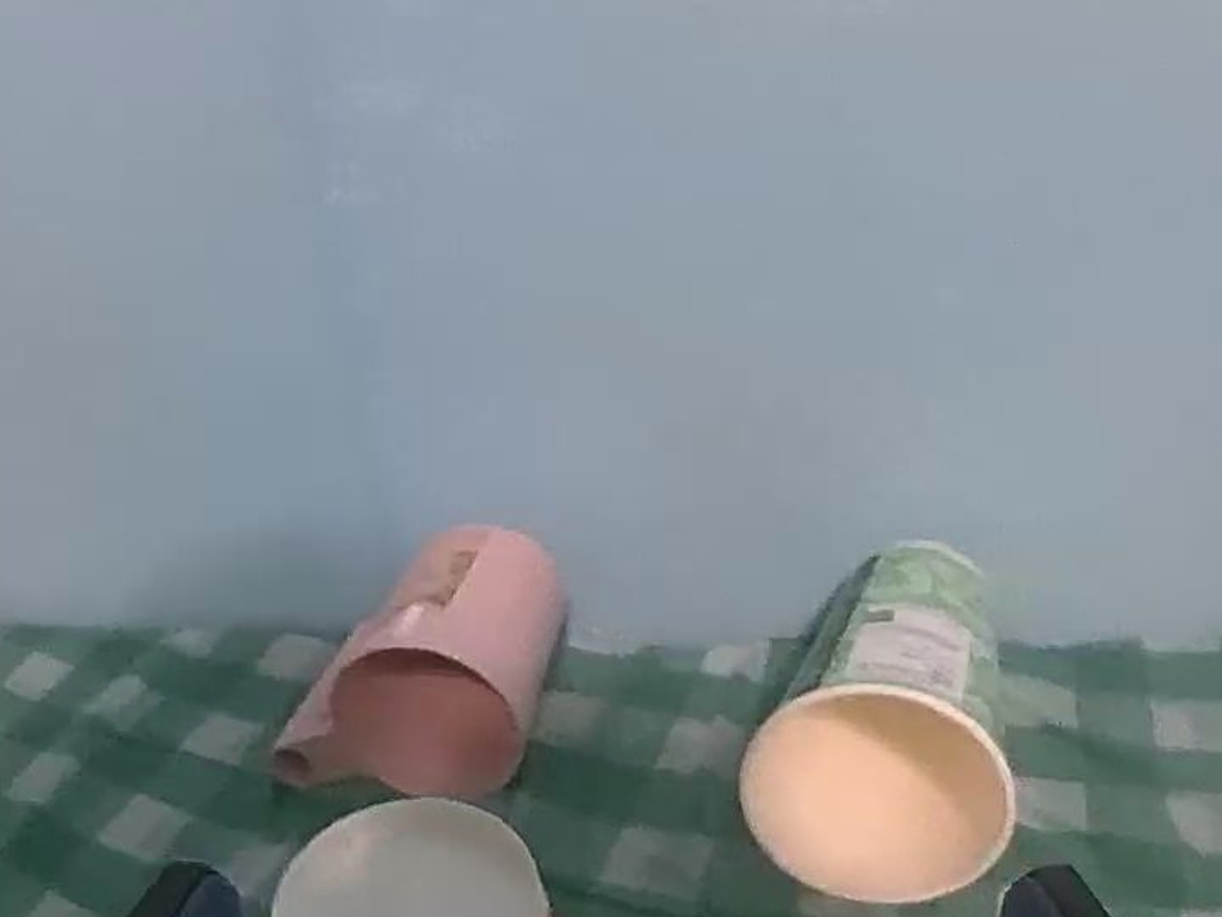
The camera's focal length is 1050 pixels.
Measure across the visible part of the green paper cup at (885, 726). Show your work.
Actual size ≈ 7.5 cm
Edges: (749, 745), (994, 711)
Apparent size = √((994 - 749)² + (745 - 711)²) = 247 px
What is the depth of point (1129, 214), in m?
0.332
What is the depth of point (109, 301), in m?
0.417
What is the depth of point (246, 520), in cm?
47.0
